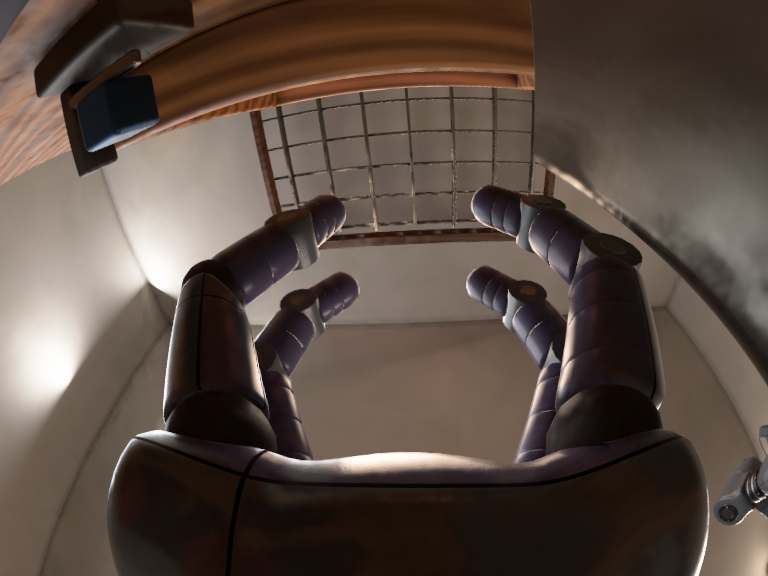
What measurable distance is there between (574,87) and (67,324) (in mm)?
2295

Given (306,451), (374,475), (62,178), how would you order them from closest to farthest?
(374,475)
(306,451)
(62,178)

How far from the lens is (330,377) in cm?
164.6

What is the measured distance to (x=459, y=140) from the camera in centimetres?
129.5

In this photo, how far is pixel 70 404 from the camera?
108.1 centimetres

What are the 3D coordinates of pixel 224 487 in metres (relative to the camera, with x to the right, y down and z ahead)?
(-0.020, 0.025, 0.029)

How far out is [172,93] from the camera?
0.253 metres

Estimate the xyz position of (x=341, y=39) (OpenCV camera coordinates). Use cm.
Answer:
(-4.1, -24.1, 22.9)

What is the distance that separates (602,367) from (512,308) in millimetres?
94

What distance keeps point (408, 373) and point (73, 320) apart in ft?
6.955

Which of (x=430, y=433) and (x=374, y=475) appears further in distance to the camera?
(x=430, y=433)

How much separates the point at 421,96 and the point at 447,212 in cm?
59.4

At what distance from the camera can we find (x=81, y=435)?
1103mm

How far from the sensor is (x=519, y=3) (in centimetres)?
18.8

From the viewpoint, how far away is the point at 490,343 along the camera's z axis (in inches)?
68.21

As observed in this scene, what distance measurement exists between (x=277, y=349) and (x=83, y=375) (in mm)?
2240

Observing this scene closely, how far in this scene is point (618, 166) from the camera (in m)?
0.070

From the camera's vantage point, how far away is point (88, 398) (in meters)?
1.238

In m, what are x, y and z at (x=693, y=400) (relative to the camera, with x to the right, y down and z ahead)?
(1.823, 0.663, 1.064)

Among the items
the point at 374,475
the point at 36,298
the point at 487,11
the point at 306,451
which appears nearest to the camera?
the point at 374,475

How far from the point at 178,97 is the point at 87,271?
2006 millimetres

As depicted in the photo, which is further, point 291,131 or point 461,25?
point 291,131
